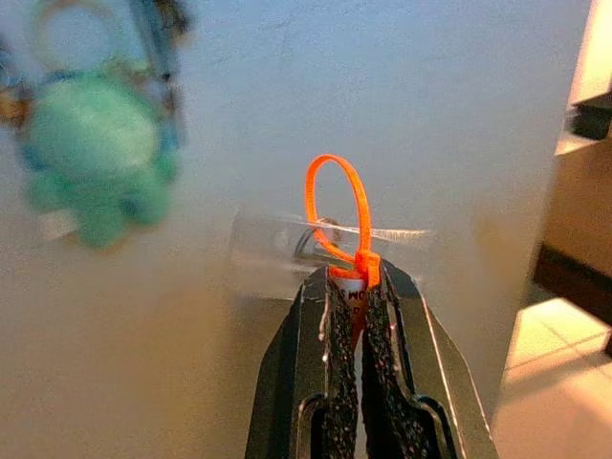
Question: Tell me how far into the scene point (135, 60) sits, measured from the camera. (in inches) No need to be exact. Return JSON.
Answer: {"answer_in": 9}

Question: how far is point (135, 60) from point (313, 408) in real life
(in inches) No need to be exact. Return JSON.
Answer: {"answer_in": 9}

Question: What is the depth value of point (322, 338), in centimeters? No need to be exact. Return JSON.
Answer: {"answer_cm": 8}

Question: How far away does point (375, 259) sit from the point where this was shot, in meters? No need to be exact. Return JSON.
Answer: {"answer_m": 0.10}

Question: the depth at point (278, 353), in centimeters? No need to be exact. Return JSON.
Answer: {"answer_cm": 8}

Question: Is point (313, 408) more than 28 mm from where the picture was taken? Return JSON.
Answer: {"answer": true}

